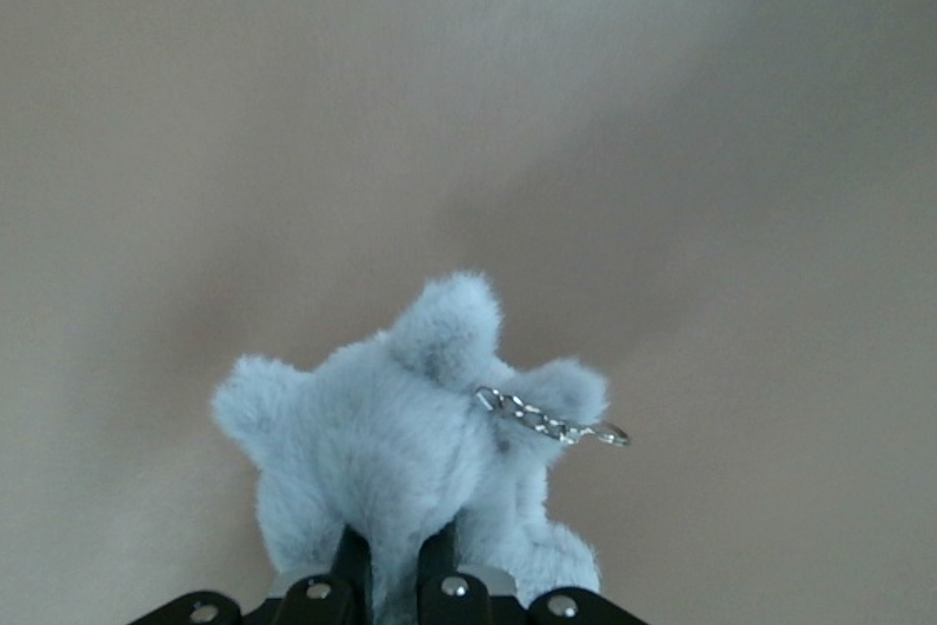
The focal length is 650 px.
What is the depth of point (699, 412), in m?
0.30
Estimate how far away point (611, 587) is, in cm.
31.4
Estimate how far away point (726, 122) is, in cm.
28.1
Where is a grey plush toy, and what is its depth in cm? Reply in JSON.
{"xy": [382, 444], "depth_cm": 13.9}
